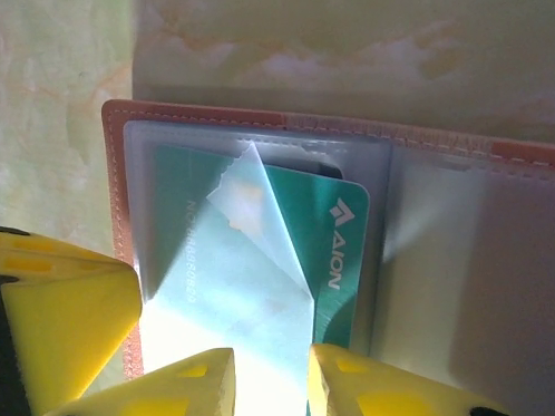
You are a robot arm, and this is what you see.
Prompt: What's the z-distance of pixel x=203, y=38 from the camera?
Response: 0.105 meters, roughly.

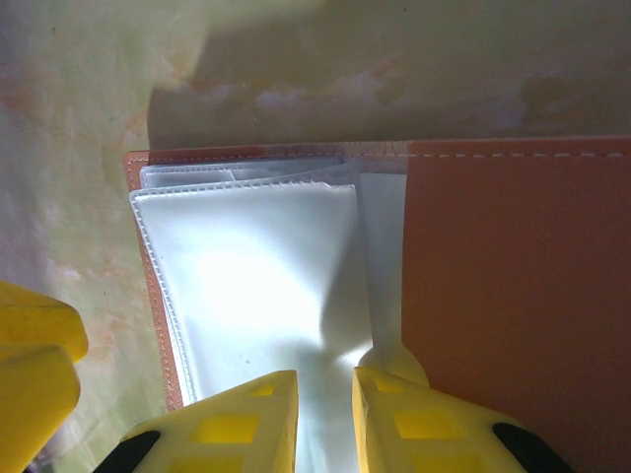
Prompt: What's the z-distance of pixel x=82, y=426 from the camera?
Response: 0.235 meters, roughly.

